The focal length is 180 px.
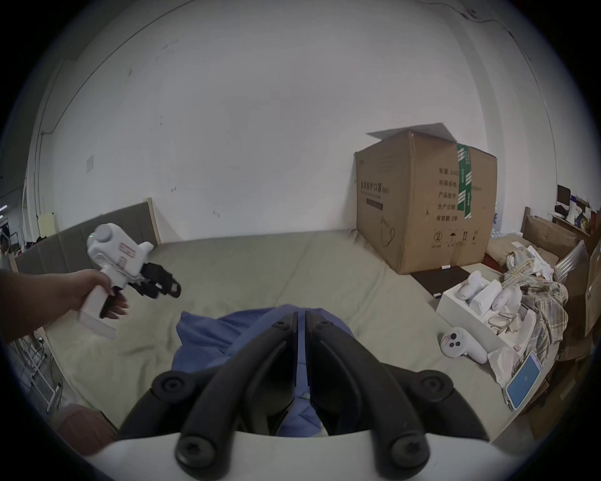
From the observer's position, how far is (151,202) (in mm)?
1064

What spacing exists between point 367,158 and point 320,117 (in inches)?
16.11

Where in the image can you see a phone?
(523, 383)

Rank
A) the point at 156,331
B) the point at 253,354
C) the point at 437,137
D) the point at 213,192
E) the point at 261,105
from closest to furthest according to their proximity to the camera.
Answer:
the point at 253,354 → the point at 156,331 → the point at 437,137 → the point at 261,105 → the point at 213,192

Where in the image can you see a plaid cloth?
(540, 300)

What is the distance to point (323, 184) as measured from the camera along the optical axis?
1.057 metres

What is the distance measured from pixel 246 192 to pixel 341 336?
1.115 metres

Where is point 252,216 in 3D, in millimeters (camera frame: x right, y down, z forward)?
(-309, -158, 1121)

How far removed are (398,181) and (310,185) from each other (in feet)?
1.976

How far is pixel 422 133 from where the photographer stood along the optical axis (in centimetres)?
40.9

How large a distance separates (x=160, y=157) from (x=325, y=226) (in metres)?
1.330

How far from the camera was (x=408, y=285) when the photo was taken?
0.506m

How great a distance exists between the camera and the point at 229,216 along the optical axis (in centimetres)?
112.1

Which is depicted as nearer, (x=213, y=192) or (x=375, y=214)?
(x=375, y=214)

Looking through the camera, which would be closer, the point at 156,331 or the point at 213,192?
the point at 156,331

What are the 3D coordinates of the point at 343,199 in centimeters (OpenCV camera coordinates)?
(27.4, -26.4, 108.7)

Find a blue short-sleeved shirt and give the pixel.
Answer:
[208,332]

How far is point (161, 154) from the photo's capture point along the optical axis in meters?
0.952

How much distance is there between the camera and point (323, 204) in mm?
1100

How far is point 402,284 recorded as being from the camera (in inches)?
20.13
